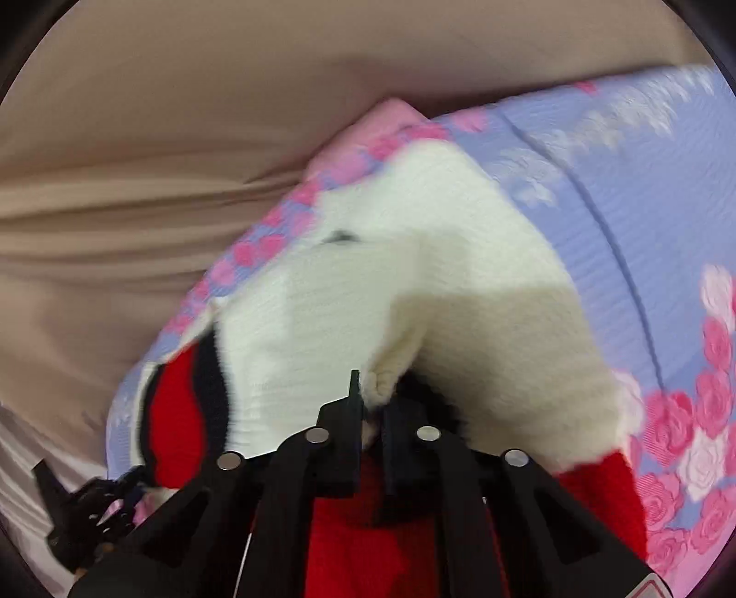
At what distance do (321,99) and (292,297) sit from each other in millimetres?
168

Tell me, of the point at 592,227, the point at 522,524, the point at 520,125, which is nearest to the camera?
the point at 522,524

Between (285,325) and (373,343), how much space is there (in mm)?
60

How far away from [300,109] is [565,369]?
25.4 cm

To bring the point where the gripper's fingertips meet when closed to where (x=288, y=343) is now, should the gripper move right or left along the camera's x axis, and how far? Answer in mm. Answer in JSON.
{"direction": "left", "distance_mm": 46}

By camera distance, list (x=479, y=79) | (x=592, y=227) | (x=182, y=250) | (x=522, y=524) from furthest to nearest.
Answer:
1. (x=182, y=250)
2. (x=479, y=79)
3. (x=592, y=227)
4. (x=522, y=524)

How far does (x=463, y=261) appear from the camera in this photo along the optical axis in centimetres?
12.3

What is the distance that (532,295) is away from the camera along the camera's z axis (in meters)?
0.10

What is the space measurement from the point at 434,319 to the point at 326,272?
0.226 ft

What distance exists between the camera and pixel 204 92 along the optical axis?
0.461 ft

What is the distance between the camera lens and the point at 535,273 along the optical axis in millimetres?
104

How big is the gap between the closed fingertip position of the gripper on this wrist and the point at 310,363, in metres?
0.04

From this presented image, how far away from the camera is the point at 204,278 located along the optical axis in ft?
1.00

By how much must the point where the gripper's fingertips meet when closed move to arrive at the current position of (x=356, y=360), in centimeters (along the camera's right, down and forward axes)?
(-0.7, -1.3, 0.3)

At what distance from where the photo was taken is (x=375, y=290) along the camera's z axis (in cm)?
14.1

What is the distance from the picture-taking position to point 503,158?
0.14 m

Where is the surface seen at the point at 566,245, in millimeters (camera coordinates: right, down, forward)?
(94, -31, 110)

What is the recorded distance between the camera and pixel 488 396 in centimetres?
10.3

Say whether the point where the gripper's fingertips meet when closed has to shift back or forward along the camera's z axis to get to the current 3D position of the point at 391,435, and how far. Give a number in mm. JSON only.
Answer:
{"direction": "back", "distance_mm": 45}

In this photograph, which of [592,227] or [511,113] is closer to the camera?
[592,227]

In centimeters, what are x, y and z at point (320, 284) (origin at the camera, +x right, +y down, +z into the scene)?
(-2.7, -1.4, 15.8)

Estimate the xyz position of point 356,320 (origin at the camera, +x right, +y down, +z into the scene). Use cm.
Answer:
(-0.6, 0.5, 14.0)

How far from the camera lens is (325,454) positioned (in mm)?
76

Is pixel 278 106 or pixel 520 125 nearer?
pixel 520 125

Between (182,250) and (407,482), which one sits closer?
(407,482)

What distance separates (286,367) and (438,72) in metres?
0.26

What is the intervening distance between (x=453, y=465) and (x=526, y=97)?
0.26 m
